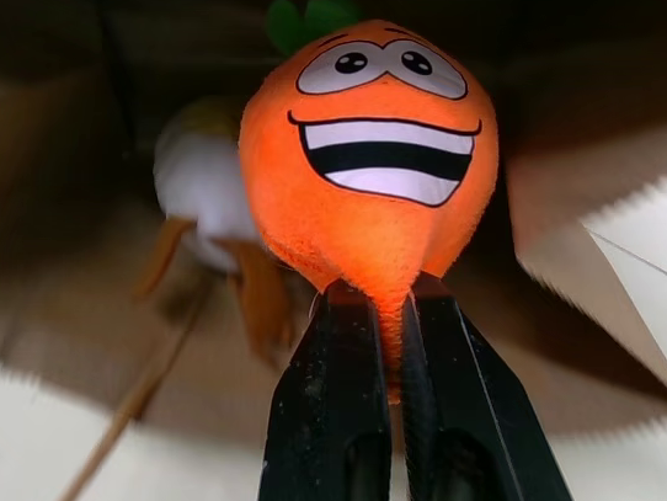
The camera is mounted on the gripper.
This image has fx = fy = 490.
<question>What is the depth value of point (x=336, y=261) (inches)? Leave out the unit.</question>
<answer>3.6</answer>
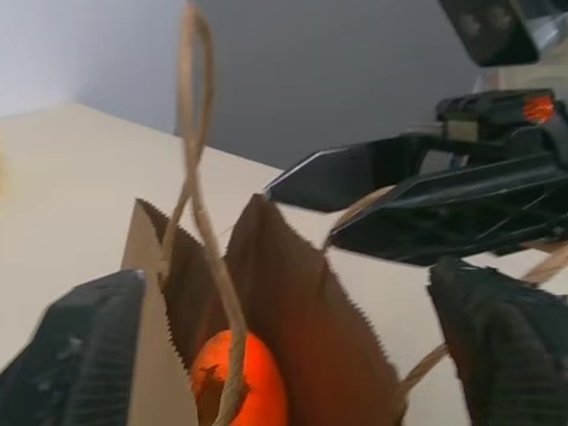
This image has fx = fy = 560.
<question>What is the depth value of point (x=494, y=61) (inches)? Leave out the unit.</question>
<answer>8.1</answer>
